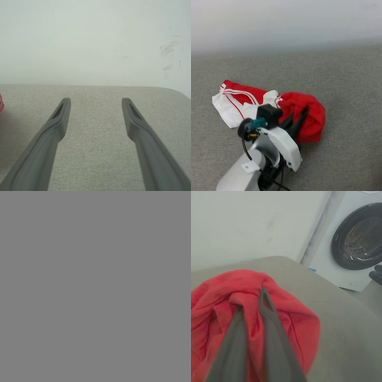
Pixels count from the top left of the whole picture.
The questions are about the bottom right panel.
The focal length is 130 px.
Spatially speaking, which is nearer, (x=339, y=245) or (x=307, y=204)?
(x=307, y=204)

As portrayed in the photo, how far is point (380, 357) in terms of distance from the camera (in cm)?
30.7

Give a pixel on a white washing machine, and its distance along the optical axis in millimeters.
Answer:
(367, 236), 945 millimeters

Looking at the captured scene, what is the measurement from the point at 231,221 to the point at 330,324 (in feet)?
1.720

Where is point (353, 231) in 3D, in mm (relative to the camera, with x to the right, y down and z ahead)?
(426, -353, 900)

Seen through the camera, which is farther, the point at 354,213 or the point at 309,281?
the point at 354,213

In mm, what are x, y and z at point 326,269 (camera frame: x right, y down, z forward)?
(291, -125, 1031)

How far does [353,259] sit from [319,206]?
1.474 ft

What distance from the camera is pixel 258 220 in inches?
24.05

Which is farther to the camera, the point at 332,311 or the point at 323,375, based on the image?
the point at 332,311

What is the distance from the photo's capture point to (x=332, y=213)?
2.630 feet

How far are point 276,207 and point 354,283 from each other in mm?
871

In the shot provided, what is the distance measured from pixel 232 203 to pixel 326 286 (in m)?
0.475

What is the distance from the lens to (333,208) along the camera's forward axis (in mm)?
791

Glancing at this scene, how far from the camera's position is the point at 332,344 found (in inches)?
11.64

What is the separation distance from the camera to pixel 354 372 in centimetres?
26.8

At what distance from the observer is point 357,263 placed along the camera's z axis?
41.33 inches

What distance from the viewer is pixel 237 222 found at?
1.739 ft
